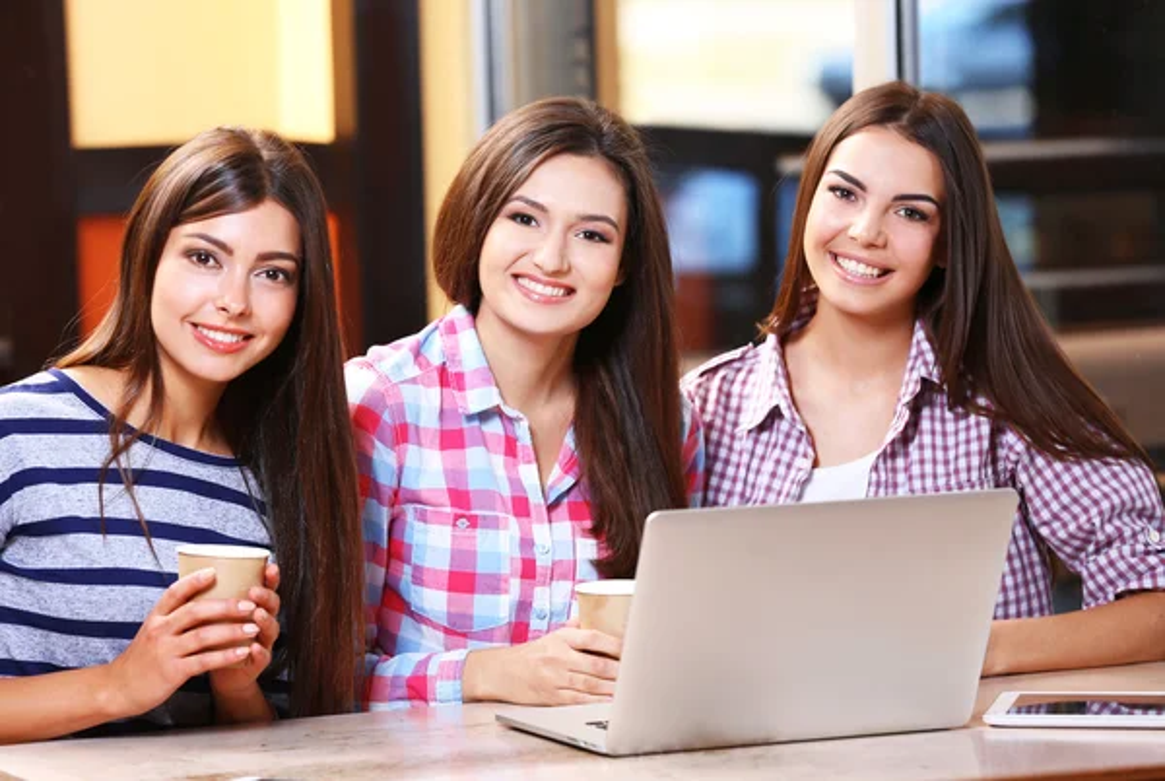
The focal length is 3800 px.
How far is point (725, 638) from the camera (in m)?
2.671
